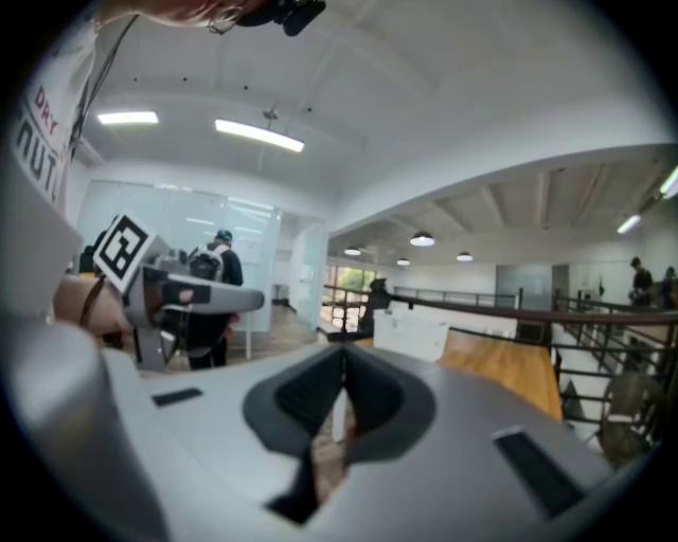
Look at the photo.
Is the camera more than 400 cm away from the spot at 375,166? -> no
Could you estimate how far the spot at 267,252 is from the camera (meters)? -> ~2.73 m
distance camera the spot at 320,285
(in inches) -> ~127 in
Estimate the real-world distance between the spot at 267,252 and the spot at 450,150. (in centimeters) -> ~306 cm
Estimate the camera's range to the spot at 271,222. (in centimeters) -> ~277 cm
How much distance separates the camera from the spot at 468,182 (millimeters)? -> ~1142 mm
